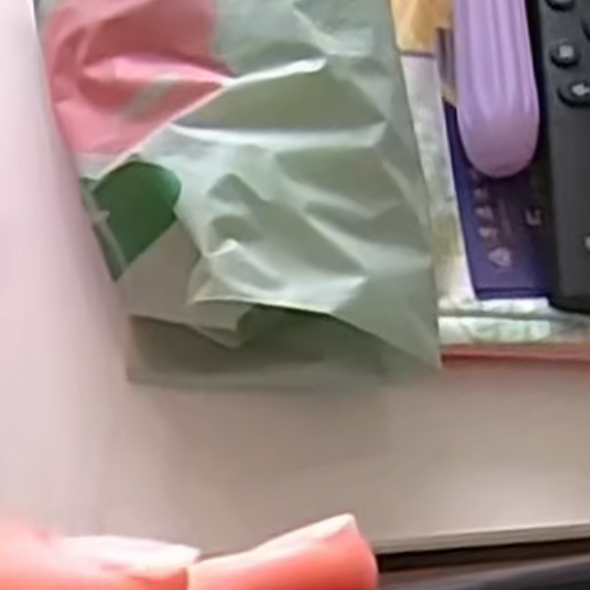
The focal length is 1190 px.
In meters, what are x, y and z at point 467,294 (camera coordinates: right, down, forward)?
(0.049, 0.000, 0.346)

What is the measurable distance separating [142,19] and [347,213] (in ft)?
0.278

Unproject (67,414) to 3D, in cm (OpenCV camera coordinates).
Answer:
(-6.5, 3.4, 33.2)

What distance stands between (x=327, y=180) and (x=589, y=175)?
90mm

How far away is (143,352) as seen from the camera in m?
0.339

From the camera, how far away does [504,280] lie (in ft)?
1.149

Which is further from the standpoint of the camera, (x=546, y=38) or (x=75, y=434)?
(x=546, y=38)

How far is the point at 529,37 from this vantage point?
36.5 cm

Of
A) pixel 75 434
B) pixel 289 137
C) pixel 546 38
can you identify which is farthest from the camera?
pixel 546 38

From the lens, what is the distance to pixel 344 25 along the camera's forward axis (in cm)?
31.7

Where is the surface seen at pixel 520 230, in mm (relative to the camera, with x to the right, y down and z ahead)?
(66, -19, 358)

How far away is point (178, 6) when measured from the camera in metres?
0.320

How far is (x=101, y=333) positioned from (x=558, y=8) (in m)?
0.171

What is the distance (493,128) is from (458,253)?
0.037m

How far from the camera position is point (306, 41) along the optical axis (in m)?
0.309

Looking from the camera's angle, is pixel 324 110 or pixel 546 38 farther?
pixel 546 38

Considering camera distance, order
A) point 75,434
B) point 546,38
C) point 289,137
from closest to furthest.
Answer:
point 289,137 < point 75,434 < point 546,38

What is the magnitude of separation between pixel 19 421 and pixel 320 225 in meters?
0.105

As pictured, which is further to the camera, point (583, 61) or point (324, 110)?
point (583, 61)

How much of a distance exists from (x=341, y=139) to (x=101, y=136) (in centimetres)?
6.9

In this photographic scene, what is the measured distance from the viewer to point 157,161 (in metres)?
0.293

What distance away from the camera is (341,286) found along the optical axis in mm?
286

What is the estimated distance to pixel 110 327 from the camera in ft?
1.129
